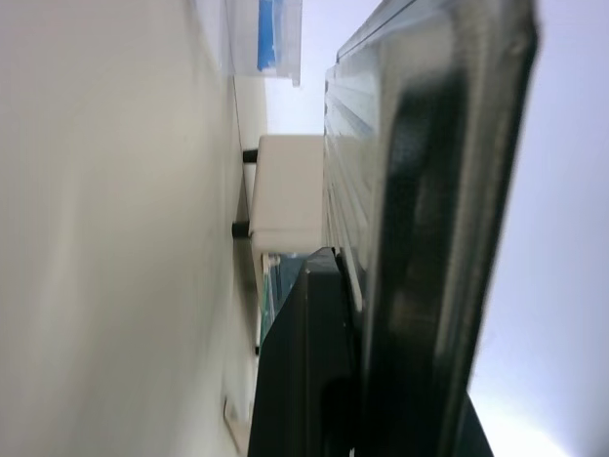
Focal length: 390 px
Q1. distance point (282, 329) and point (431, 20)
(in centimeters) Return JSON.
A1. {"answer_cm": 5.0}

Q2. Could you estimate how far point (273, 330) is from the camera (centimeters)? Return JSON.
A2. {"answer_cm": 6.3}

Q3. Tell me the distance between point (484, 129) and point (457, 85). (in centimeters) Return JSON.
A3. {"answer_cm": 0.6}

Q4. For the log: distance between point (273, 330) and point (334, 330) (centimeters)? Return JSON.
A4. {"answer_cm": 1.0}

